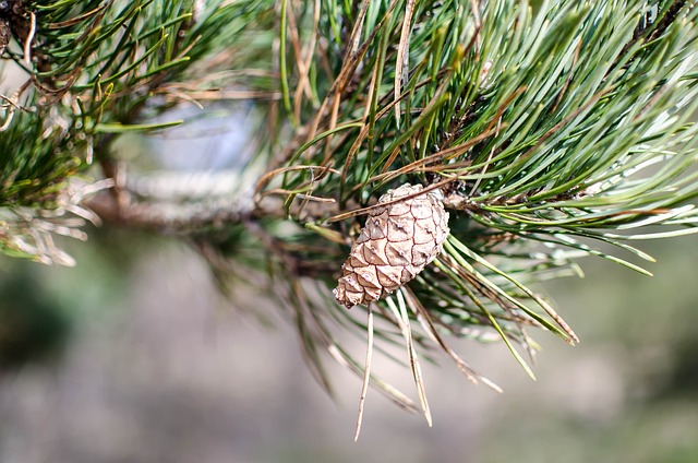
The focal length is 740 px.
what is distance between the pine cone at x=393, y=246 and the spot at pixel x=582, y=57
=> About 3.1in.
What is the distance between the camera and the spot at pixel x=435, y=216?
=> About 9.3in.
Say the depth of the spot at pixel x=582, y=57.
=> About 8.6in.
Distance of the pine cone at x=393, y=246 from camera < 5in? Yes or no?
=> No.
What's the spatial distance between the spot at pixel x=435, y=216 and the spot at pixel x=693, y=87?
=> About 3.4in.
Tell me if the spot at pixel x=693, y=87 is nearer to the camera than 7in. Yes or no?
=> No.
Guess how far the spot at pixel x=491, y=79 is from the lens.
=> About 9.2in.
